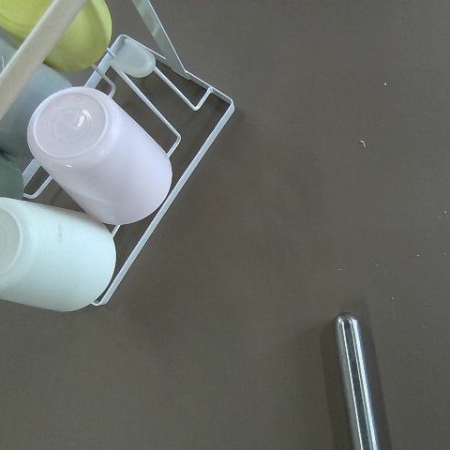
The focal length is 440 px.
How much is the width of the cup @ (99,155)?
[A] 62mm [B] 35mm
A

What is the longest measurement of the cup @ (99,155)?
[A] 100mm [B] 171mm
A

